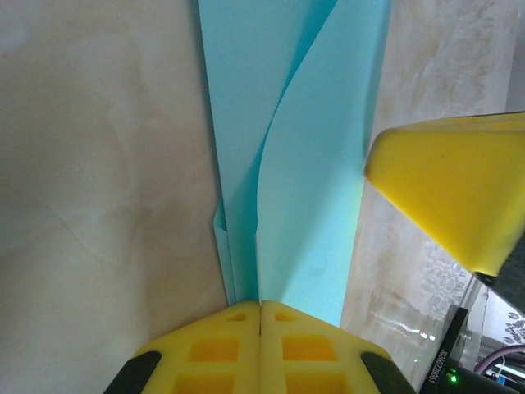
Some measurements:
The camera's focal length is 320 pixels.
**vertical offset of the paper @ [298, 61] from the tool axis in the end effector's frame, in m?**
Go 0.067 m up.

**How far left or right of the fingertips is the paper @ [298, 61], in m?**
Around 0.011 m right.

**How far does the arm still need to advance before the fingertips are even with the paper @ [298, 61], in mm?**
The paper @ [298, 61]: 29 mm.

